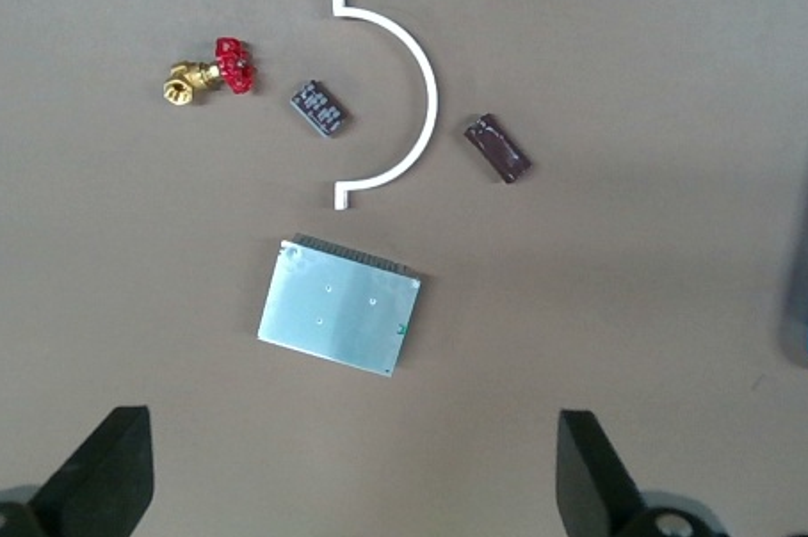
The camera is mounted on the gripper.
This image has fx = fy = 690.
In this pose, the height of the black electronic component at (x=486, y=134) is sixteen millimetres.
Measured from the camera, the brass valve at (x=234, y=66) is five hundred ninety-one millimetres away.
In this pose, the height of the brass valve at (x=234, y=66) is forty-six millimetres.
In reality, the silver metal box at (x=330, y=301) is one hundred thirty millimetres wide.
